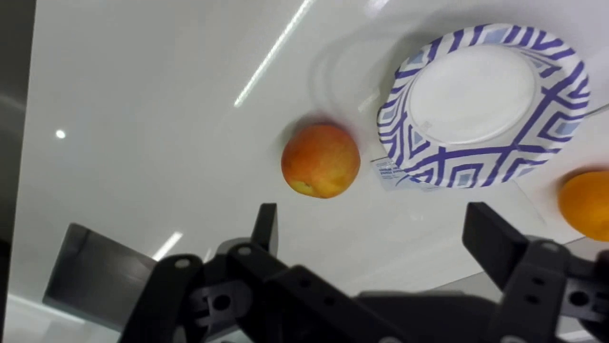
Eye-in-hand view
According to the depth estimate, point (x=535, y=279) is 0.092 m from the camera.
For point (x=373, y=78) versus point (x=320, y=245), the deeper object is point (x=320, y=245).
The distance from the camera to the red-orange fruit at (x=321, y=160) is 0.336 m.
